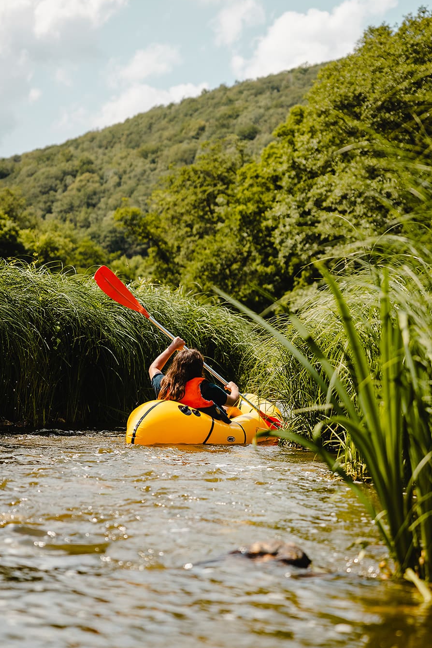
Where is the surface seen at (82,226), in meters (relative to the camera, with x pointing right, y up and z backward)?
(-15.64, 11.40, -75.05)

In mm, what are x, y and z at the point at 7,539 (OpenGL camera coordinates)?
(-1003, -1035, -3059)

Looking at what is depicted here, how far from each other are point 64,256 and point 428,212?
57.2 metres

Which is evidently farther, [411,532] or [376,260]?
[376,260]

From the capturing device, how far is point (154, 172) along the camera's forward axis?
77166 millimetres

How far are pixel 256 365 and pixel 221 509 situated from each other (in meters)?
3.94

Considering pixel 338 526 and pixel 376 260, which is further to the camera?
pixel 376 260

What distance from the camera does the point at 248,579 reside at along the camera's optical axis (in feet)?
8.59

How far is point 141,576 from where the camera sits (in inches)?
104

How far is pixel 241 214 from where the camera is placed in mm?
27767

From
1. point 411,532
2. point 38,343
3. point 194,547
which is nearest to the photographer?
point 411,532

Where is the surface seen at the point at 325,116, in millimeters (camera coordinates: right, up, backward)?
(3870, 7305, -22639)

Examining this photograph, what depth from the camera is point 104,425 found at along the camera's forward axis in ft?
25.7

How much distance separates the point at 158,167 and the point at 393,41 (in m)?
56.7

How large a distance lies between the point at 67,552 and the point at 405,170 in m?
2.25

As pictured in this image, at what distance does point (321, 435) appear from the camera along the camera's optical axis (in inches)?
228

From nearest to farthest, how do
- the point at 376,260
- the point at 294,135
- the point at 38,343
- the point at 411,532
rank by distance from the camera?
the point at 411,532 → the point at 376,260 → the point at 38,343 → the point at 294,135

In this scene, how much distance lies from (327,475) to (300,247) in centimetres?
1783

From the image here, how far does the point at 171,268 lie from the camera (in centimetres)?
3561

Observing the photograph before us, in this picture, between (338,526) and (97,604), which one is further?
(338,526)

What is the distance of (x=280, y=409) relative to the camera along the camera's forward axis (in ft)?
23.8

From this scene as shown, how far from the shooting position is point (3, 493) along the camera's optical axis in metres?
3.93

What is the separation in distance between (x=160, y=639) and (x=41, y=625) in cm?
42
